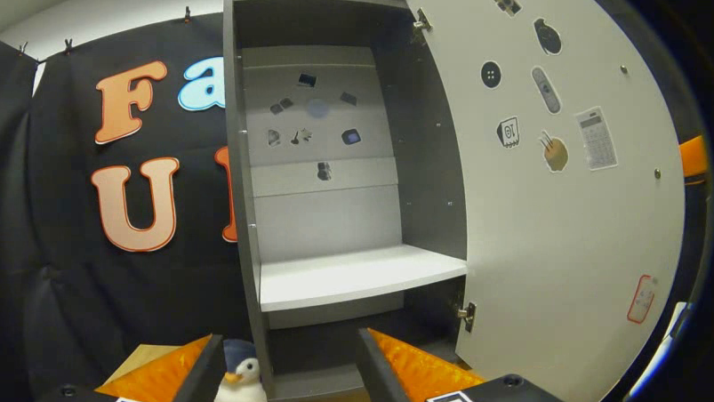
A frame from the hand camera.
1. Is it more than 1 metre from the camera to the spot at pixel (x=433, y=354)?
No
2. Is the spot at pixel (x=110, y=115) or is the spot at pixel (x=512, y=267) the farther one from the camera?
The spot at pixel (x=110, y=115)
3. The spot at pixel (x=477, y=238) is how far from the camera?
0.424 metres
4. What depth would a depth sensor at the camera report for the spot at pixel (x=359, y=303)?
0.651 metres
5. If you measured straight from the spot at pixel (x=512, y=267) to the spot at pixel (x=152, y=41) with a ruler, what would you get?
1.260 metres
6. Please tell me the depth of the spot at pixel (x=152, y=41) as seen from the camera.
0.687 metres
